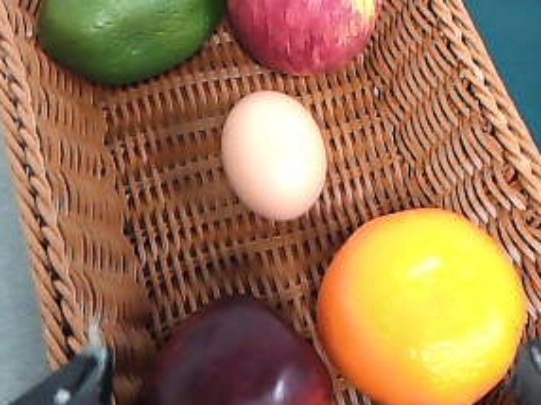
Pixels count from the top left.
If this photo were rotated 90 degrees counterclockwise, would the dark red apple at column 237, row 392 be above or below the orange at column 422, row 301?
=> below
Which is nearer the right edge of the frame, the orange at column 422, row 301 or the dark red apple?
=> the orange
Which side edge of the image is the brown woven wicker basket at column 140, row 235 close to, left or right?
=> left
